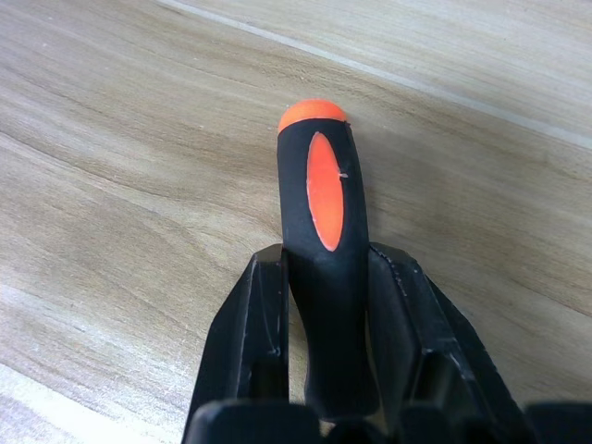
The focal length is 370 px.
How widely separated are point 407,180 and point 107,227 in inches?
3.96

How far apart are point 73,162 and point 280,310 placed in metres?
0.099

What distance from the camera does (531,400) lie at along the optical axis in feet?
0.334

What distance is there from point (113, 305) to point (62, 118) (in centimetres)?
7.2

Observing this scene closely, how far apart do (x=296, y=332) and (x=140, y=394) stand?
0.049m

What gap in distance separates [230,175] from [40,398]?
0.087 metres

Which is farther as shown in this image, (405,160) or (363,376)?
(405,160)

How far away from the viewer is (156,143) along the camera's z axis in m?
0.128

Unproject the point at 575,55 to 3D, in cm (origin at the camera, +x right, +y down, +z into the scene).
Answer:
(10.9, -6.6, 14.0)

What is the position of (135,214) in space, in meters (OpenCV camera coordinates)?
(-0.053, -0.004, 0.120)

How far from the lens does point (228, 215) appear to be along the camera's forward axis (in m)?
0.120

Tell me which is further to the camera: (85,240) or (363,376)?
(85,240)

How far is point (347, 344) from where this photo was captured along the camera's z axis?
89 millimetres

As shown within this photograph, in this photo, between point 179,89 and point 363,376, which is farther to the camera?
point 179,89

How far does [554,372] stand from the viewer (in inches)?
4.10

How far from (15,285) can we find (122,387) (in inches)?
1.88

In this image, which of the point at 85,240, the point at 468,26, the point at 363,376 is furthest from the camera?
the point at 468,26

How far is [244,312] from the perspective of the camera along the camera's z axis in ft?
0.233

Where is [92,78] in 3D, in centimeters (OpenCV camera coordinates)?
(-7.7, -5.6, 13.6)

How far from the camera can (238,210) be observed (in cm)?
12.0

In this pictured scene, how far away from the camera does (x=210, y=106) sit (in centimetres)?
13.2

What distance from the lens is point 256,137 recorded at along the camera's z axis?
0.421ft

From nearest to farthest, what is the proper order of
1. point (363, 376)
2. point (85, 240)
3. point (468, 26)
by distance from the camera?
1. point (363, 376)
2. point (85, 240)
3. point (468, 26)
